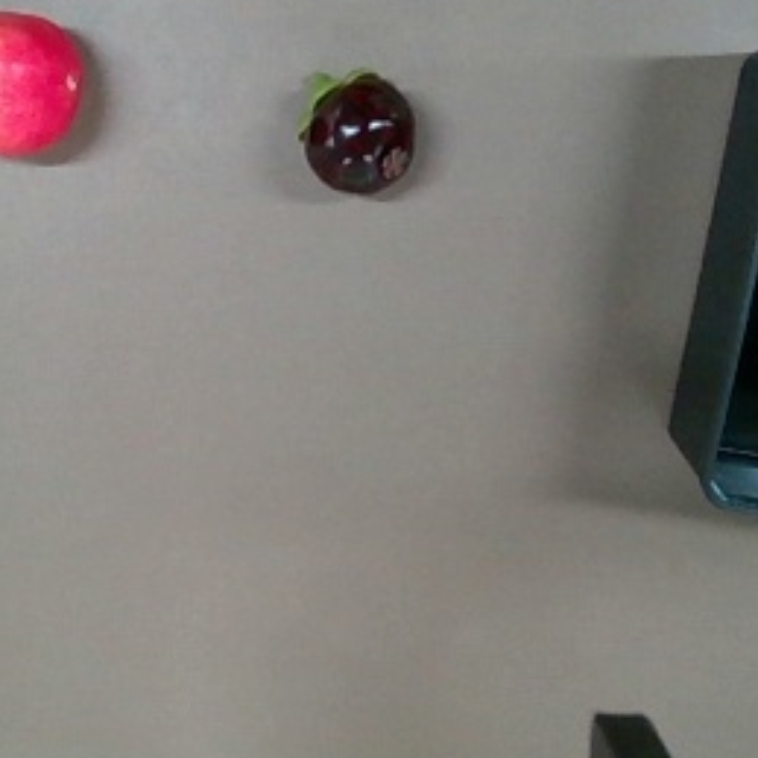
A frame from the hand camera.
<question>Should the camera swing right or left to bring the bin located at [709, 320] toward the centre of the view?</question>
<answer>right</answer>
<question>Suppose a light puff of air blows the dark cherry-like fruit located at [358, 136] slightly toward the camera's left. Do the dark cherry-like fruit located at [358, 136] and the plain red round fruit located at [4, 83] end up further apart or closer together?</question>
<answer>closer together</answer>
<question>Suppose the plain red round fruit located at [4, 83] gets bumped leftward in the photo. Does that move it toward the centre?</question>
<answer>no</answer>
